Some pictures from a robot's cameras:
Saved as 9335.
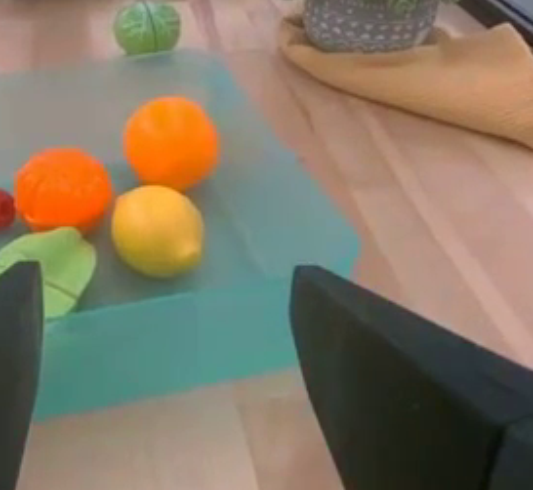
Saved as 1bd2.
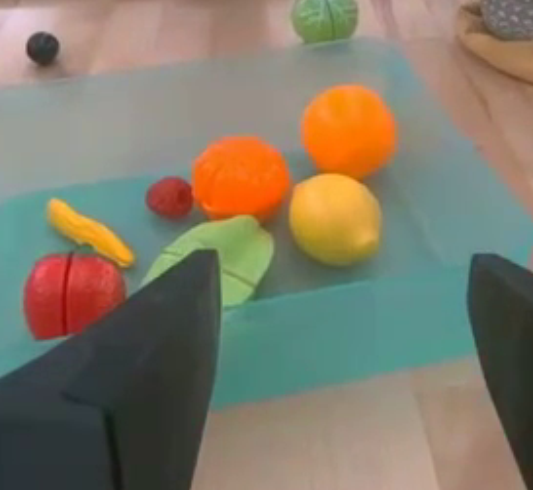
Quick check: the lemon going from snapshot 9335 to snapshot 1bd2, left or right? right
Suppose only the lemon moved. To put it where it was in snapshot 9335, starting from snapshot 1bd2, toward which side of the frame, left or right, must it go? left
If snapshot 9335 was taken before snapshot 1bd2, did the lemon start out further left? yes
